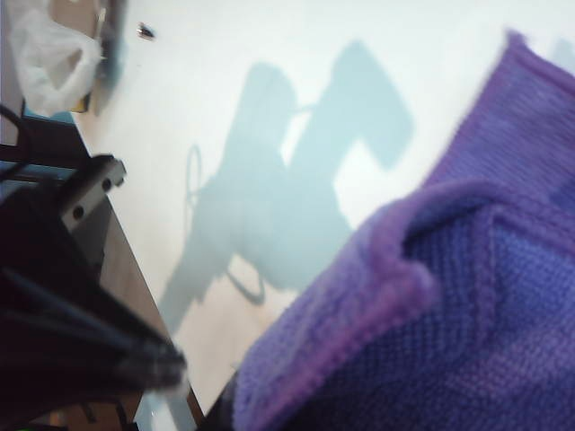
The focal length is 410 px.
Operator: I need to know which of point (15, 43) and point (4, 276) is farther from the camera. Use a full sentence.
Robot: Of point (15, 43) and point (4, 276), the more remote from the camera is point (15, 43).
Operator: How far back is point (216, 166) relative to point (501, 238), as seen by the camera in inches? Use a full sentence.
Robot: Along the optical axis, point (216, 166) is offset behind point (501, 238) by 8.8 inches.
Operator: Checking: how far is point (397, 402) from my camera right now in inches? Use a full sentence.
Robot: As far as I can tell, point (397, 402) is 4.6 inches from the camera.
Operator: Find the depth of point (265, 311). I need it in inches. Use a full sentence.
Robot: The picture puts point (265, 311) at a depth of 10.7 inches.
Operator: Estimate depth: point (19, 283). I need it in inches. Use a full sentence.
Robot: From the viewpoint of this photo, point (19, 283) is 5.5 inches away.
Operator: Can you measure point (265, 311) to point (4, 276) in inches? Use a full sentence.
Robot: The distance from point (265, 311) to point (4, 276) is 6.3 inches.
